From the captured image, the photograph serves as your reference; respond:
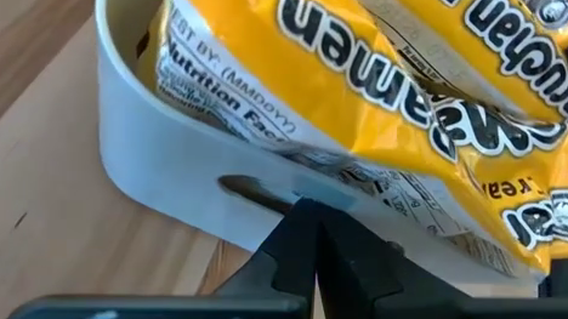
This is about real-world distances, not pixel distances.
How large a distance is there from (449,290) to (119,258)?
11.4 cm

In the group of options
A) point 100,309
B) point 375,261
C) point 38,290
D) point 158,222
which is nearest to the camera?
point 100,309

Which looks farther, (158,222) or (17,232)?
(158,222)

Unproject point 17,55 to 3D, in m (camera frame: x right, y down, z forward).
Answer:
(-0.096, -0.037, 0.138)

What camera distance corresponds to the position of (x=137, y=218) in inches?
5.71

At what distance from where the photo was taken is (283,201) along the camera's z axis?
4.11 inches

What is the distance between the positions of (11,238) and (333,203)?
0.10 m

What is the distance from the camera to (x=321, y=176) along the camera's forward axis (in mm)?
87

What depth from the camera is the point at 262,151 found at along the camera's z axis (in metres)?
0.09

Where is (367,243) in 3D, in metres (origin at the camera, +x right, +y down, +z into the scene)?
(0.016, 0.016, 0.078)

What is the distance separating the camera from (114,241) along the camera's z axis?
0.14 meters

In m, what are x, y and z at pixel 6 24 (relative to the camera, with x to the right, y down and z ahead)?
(-0.100, -0.049, 0.139)

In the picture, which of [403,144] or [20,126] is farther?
[20,126]

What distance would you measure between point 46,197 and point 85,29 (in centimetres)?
6.8

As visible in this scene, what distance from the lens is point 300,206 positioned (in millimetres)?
98

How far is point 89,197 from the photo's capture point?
0.454ft

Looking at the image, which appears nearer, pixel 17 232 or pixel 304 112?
pixel 304 112

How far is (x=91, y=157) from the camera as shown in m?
0.14

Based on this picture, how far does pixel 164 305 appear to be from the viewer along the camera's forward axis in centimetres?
3.5

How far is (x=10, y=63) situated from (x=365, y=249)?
0.14 metres

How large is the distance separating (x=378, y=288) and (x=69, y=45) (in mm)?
145

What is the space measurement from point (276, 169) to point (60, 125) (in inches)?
3.74

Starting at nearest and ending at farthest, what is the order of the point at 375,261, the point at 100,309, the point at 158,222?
the point at 100,309 → the point at 375,261 → the point at 158,222
